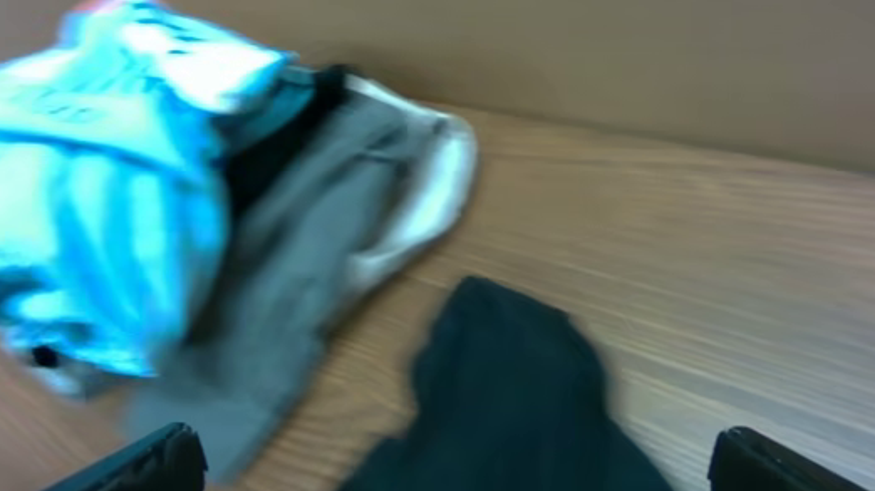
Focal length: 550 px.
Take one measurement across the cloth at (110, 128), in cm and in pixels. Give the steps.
Physical size ≈ 19.3 cm
Endpoints: (7, 344), (167, 10)
Size in pixels = sqrt((167 - 7)^2 + (344 - 10)^2) = 370 px
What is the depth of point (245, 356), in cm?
32.3
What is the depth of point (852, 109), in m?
0.309
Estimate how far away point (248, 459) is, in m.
0.351
